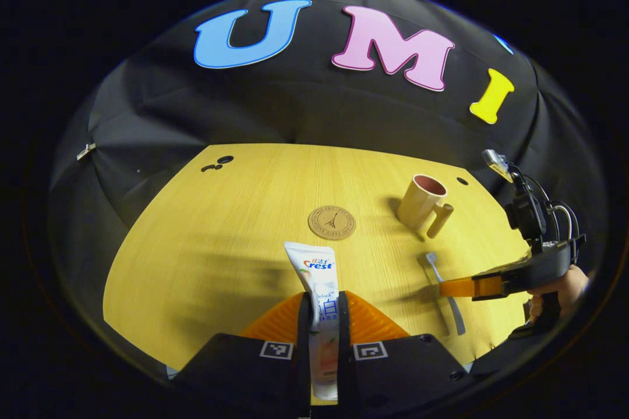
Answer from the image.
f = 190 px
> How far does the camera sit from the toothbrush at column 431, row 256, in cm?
The camera is 31.0 cm from the toothbrush at column 431, row 256.
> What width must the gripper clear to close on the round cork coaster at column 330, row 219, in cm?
Maybe 9.2 cm.
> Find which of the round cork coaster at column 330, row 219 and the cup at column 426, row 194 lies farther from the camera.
Probably the round cork coaster.
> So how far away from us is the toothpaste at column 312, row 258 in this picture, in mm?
Around 137 mm.
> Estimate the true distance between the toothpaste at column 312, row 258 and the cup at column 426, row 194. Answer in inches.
It comes to 10.2 in.
